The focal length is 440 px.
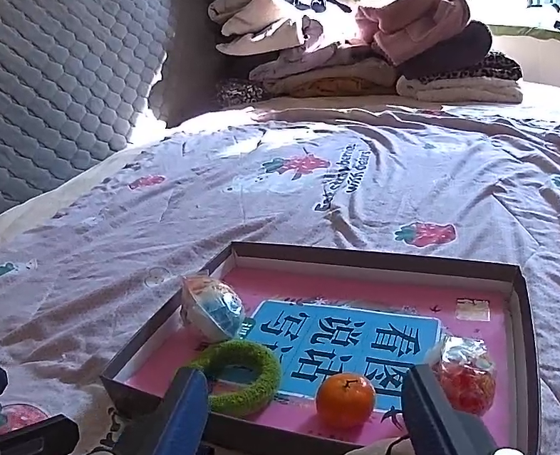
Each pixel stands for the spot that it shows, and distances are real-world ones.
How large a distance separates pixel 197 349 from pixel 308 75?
117.6 cm

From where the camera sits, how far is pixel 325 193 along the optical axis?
627 mm

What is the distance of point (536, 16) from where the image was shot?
243.6 cm

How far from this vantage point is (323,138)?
0.856 meters

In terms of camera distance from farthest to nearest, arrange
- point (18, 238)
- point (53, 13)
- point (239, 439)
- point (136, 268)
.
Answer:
point (53, 13) > point (18, 238) > point (136, 268) > point (239, 439)

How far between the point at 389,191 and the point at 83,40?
33.79 inches

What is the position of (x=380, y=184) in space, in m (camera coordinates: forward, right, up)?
(0.632, 0.146, 0.064)

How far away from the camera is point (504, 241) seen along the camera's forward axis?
18.09 inches

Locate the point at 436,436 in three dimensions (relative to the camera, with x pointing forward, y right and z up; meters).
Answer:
(0.086, 0.035, -0.047)

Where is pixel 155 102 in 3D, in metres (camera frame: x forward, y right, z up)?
(1.212, -0.365, 0.367)

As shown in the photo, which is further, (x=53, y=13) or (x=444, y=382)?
(x=53, y=13)

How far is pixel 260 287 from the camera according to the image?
0.441m

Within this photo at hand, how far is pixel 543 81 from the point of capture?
237.0 cm

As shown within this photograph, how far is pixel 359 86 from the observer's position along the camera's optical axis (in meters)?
1.302

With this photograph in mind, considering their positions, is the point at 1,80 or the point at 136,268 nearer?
the point at 136,268

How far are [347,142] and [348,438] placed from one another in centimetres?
64.3

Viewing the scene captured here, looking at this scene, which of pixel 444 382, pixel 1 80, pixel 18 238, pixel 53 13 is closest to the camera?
pixel 444 382

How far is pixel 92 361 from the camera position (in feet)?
1.181

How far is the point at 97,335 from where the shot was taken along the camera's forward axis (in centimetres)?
39.4

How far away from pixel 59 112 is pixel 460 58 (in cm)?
107.8

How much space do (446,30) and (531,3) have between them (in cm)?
240.6

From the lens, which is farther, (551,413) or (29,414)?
(29,414)

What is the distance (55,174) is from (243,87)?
742 mm
